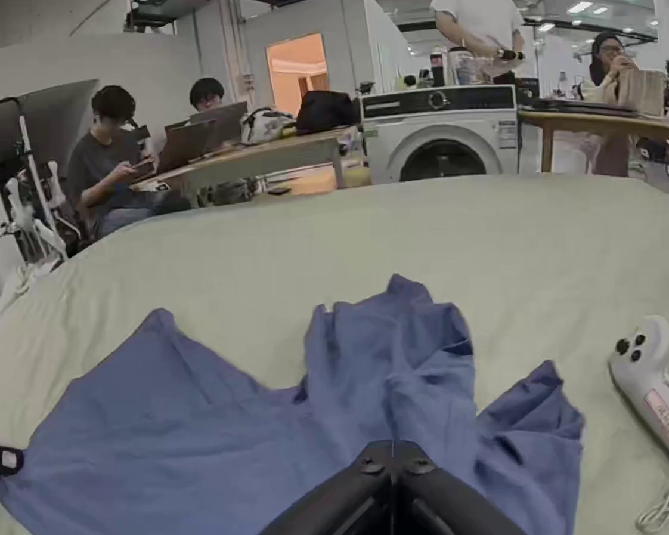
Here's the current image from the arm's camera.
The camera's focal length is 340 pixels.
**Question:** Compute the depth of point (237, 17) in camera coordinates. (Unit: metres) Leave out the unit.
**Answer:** 5.212

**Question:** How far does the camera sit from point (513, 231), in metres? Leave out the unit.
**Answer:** 0.528

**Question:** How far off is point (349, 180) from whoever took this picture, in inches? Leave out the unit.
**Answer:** 58.3

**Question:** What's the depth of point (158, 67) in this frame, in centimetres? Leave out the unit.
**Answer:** 470.8

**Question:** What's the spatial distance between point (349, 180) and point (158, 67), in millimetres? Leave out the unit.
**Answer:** 5413

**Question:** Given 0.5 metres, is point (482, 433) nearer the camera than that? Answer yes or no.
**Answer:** Yes

